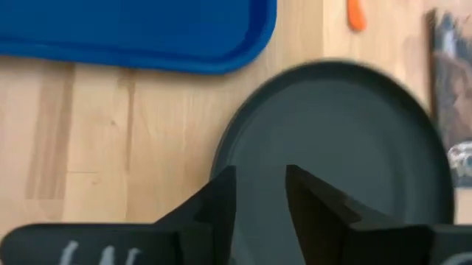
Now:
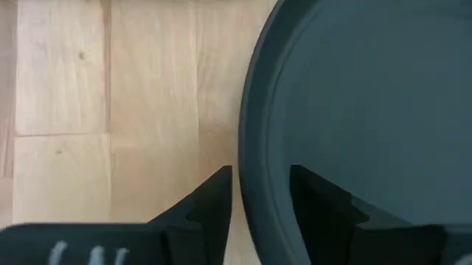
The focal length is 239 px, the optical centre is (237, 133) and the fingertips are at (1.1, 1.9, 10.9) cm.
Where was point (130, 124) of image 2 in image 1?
[141, 168]
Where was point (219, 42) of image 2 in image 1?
[201, 118]
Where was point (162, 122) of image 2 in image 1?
[161, 167]
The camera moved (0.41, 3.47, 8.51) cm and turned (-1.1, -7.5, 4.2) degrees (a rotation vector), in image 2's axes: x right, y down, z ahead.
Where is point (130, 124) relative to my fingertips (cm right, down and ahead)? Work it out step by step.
Same point in image 1: (141, 168)
Lens distortion: small
Without the rotation = (141, 168) rotated by (1.1, 7.5, -4.2) degrees = (178, 167)
Disparity in x = 178 − 130 = 48 px
Pixels from centre = 178 − 237 = -59 px
Depth = (focal length × move right − pixels from centre × move ahead) / disparity = (239 × 0.41 − (-59) × 8.51) / 48 = (97.99 − (-502.09)) / 48 = 600.08 / 48 = 12.5 cm
Right of the camera = (x − centre x) × depth / focal length = (130 − 237) × 12.5 / 239 = -5.6 cm
Down from the camera = (y − centre y) × depth / focal length = (124 − 133) × 12.5 / 239 = -0.5 cm
Offset = (right, down, depth) − fingertips = (-5.6, -0.5, 12.5) − (1.1, 1.9, 10.9) = (-6.7, -2.4, 1.6) cm
Is that point where the fingertips would close? no
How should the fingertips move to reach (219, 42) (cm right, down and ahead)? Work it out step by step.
Same point in image 1: (201, 118)
Lens distortion: small
Without the rotation = (201, 118) rotated by (1.1, 7.5, -4.2) degrees = (231, 115)
Disparity in y = 115 − 42 = 73 px
Pixels from centre = 115 − 133 = -18 px
Depth = (focal length × move down − pixels from centre × move ahead) / disparity = (239 × 3.47 − (-18) × 8.51) / 73 = (829.33 − (-153.18)) / 73 = 982.51 / 73 = 13.5 cm
Right of the camera = (x − centre x) × depth / focal length = (219 − 237) × 13.5 / 239 = -1.0 cm
Down from the camera = (y − centre y) × depth / focal length = (42 − 133) × 13.5 / 239 = -5.1 cm
Offset = (right, down, depth) − fingertips = (-1.0, -5.1, 13.5) − (1.1, 1.9, 10.9) = (-2.1, -7.0, 2.6) cm
Is that point where the fingertips would close? no
